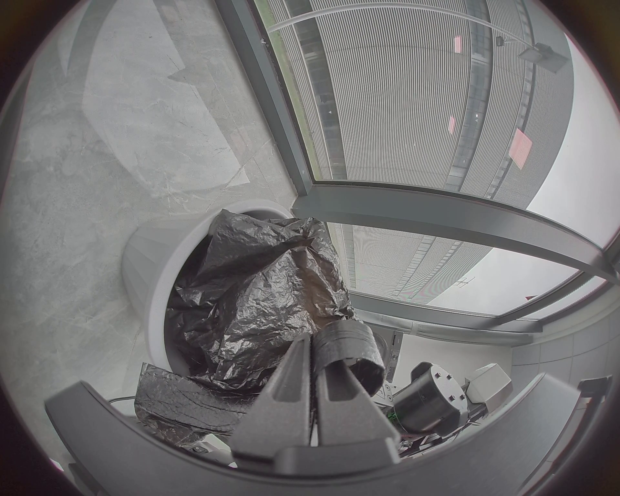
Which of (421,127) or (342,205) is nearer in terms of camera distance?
(421,127)

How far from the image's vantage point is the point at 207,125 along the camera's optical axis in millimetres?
258

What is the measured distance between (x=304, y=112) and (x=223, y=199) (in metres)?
0.360

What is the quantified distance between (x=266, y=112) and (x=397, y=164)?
1.410ft

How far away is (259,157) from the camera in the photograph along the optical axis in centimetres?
42.2

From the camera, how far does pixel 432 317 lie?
61.05 inches

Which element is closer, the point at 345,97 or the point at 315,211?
the point at 345,97

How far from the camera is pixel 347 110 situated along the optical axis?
1.244 feet

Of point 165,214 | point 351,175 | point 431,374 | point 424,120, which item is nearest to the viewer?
point 431,374

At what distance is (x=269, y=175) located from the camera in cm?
48.0

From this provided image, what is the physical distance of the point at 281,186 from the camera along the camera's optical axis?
0.549m

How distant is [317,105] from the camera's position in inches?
15.34

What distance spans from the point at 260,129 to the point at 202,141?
0.196m

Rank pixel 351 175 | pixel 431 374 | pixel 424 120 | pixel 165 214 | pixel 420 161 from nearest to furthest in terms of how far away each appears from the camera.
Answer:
pixel 431 374
pixel 165 214
pixel 424 120
pixel 420 161
pixel 351 175

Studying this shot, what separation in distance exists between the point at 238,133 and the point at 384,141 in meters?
0.406

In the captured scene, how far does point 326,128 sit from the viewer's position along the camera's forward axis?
1.472 feet

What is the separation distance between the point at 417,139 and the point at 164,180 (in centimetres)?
60.7

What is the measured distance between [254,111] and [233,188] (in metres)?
0.225

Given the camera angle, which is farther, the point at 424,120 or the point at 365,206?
the point at 365,206

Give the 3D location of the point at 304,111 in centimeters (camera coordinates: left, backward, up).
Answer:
(1.8, -41.8, 41.8)

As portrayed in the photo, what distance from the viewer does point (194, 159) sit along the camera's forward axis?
259mm

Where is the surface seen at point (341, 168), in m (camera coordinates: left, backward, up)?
(-0.115, -0.561, 0.292)

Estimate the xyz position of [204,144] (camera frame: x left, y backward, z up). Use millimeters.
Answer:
(211, -266, 209)
